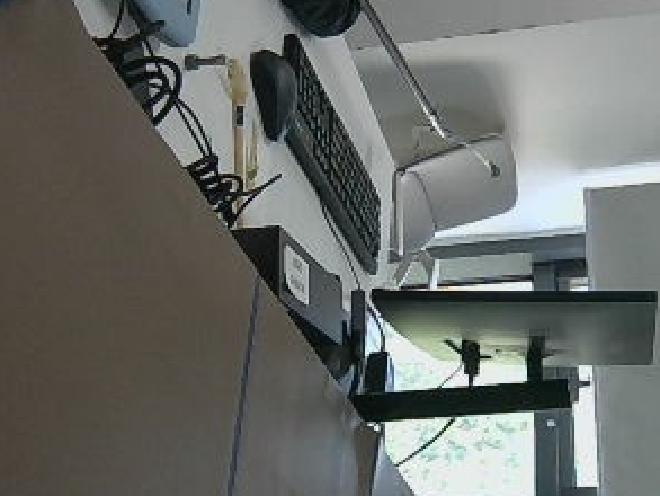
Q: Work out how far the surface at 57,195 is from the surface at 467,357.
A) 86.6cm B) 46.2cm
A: A
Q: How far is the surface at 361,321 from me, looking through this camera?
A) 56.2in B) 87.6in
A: A
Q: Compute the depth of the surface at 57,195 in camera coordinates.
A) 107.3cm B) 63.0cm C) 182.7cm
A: B
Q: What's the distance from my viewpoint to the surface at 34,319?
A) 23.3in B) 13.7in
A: A
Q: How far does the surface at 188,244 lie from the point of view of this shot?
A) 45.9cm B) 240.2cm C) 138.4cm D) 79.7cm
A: D
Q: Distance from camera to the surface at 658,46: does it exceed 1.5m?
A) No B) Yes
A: B
